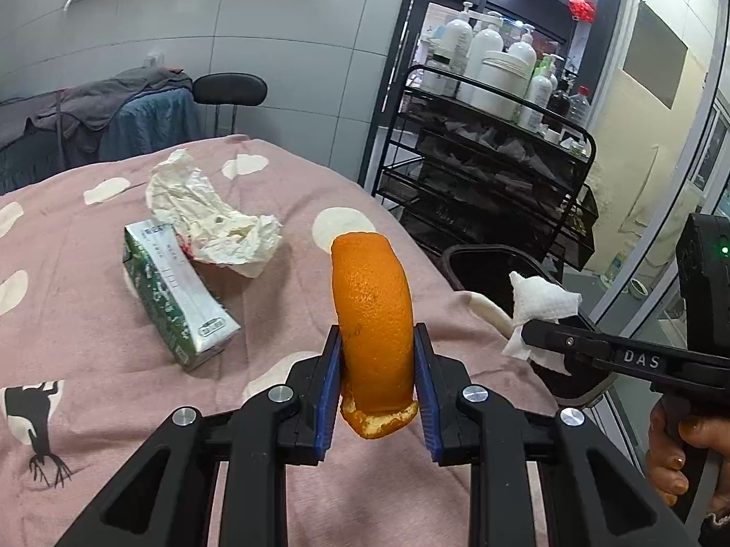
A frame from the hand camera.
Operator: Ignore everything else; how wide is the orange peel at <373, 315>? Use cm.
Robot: 2.6cm, roughly.
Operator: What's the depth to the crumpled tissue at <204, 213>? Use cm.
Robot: 26.8cm, roughly.
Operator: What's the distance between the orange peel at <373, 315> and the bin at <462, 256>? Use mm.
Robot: My estimate is 403mm.
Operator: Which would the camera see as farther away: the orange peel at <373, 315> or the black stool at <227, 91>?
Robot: The black stool is farther.
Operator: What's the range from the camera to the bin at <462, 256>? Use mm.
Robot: Depth: 489mm.
